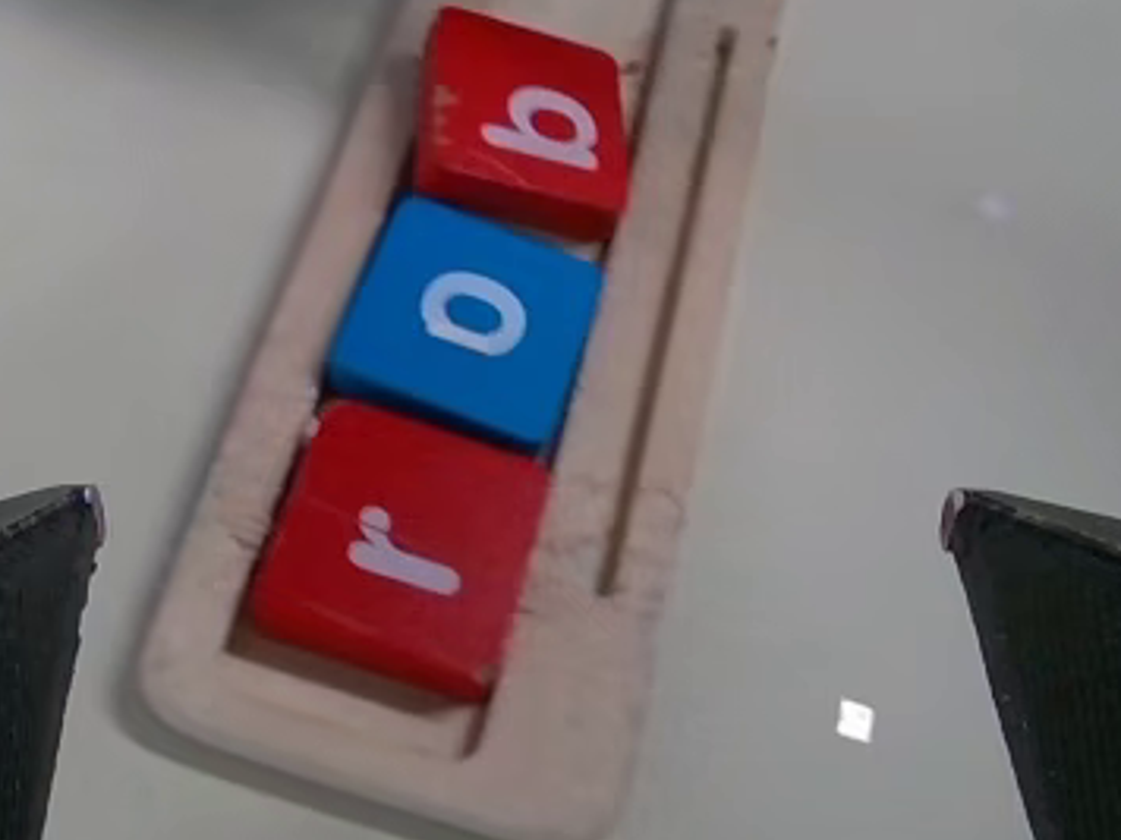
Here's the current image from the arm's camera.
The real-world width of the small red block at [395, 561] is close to 3.0 cm.
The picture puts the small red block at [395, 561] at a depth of 15.0 cm.
